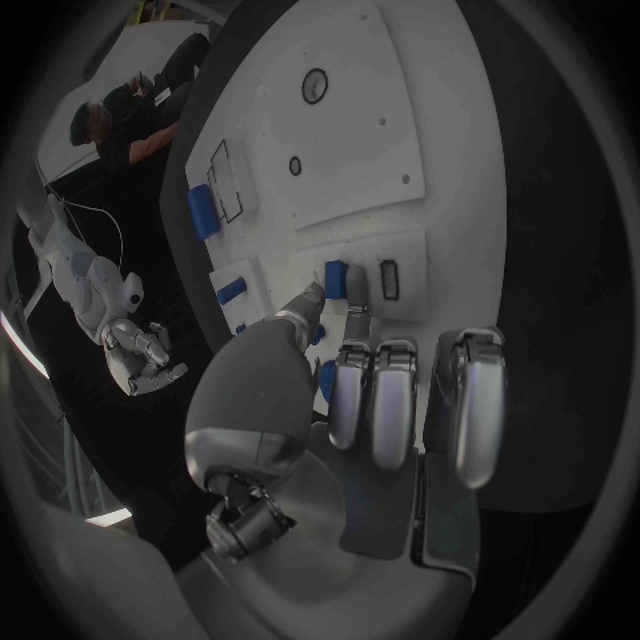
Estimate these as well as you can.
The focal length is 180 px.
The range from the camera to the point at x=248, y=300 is 23.8 centimetres.
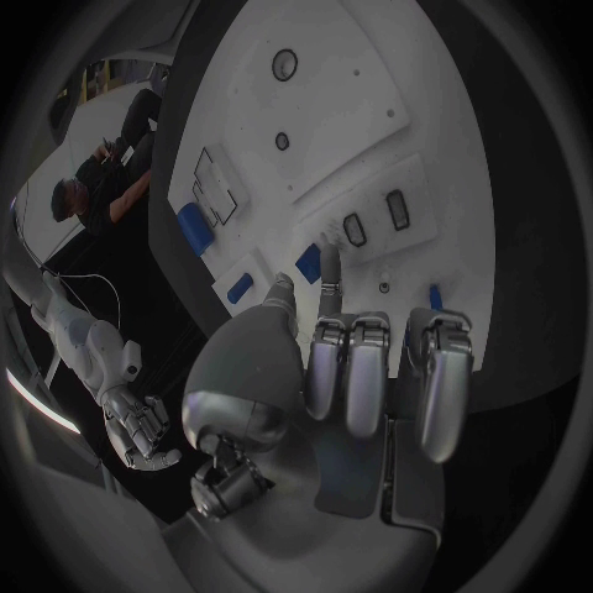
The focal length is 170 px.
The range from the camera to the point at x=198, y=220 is 21.4 centimetres.
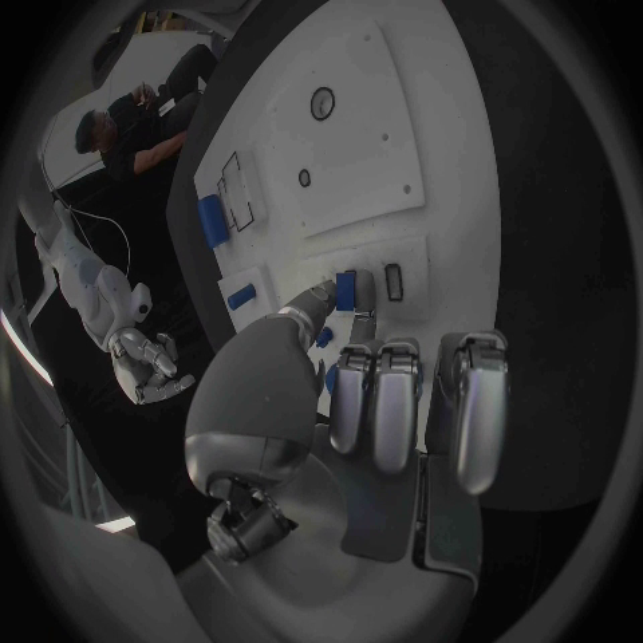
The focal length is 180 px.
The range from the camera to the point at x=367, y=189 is 11.2 centimetres.
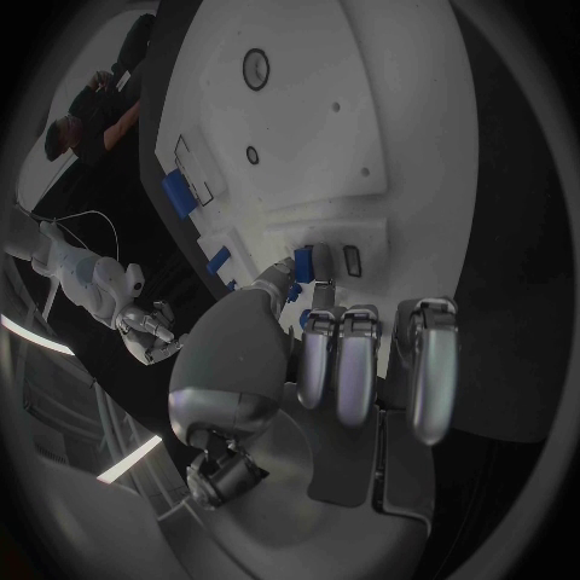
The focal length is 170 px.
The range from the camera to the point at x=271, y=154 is 9.9 centimetres.
